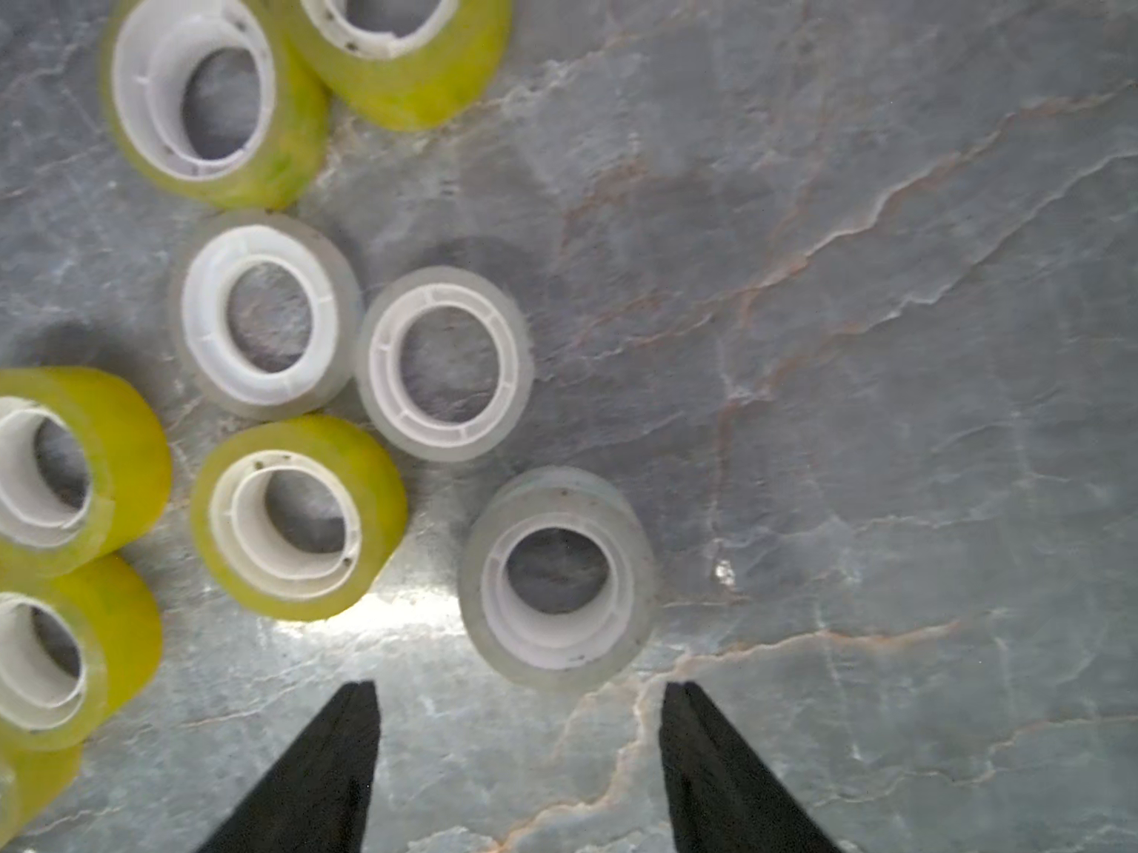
grip width for the yellow-green tape roll near 290,584	5 cm
